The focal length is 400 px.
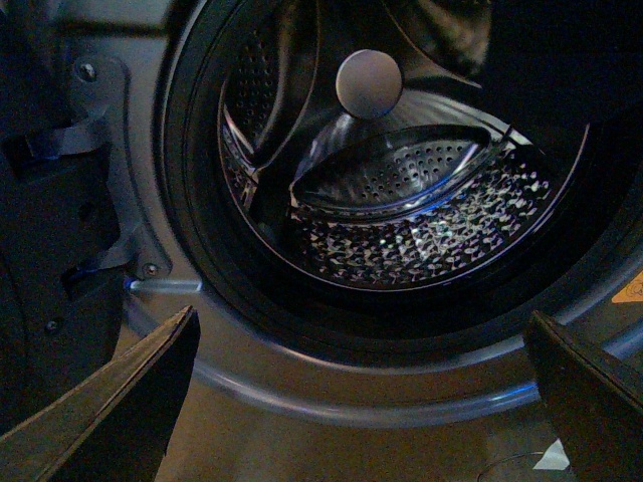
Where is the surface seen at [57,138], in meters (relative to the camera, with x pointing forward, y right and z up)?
(0.218, -0.144, 0.060)

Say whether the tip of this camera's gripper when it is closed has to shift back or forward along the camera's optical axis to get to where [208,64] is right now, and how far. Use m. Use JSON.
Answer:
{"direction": "forward", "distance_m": 0.124}

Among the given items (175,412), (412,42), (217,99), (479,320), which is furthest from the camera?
(412,42)

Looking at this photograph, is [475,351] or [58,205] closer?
[58,205]

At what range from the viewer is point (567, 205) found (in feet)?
1.170

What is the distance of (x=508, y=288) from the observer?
1.231 ft

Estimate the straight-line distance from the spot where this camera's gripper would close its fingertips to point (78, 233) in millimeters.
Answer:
205

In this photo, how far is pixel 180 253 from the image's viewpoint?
0.298m

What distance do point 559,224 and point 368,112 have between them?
0.409m

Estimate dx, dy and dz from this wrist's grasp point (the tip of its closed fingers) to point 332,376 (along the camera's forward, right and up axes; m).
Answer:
(0.271, 0.000, -0.102)

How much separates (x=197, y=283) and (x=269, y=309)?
0.208 ft

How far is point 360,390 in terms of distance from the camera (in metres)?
0.384

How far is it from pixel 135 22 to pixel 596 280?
1.240 ft

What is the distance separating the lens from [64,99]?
22.5 cm

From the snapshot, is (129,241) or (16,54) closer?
(16,54)

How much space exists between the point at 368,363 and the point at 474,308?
4.53 inches

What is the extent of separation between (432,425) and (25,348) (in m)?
0.349

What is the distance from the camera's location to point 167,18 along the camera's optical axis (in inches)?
8.49

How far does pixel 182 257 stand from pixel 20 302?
10.7 cm

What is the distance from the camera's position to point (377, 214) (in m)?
0.646

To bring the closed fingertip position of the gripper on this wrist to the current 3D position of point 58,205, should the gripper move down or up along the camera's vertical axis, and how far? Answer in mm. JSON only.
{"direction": "up", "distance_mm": 41}

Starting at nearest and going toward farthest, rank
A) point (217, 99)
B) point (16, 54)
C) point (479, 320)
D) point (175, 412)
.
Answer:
point (175, 412) → point (16, 54) → point (217, 99) → point (479, 320)

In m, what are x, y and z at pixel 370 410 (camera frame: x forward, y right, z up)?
(0.396, 0.049, -0.162)

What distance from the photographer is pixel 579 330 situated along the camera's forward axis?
0.352 meters

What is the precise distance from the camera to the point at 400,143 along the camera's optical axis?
2.368 feet

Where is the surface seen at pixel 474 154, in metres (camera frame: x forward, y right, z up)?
(0.668, 0.257, 0.155)

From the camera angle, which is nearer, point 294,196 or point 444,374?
point 444,374
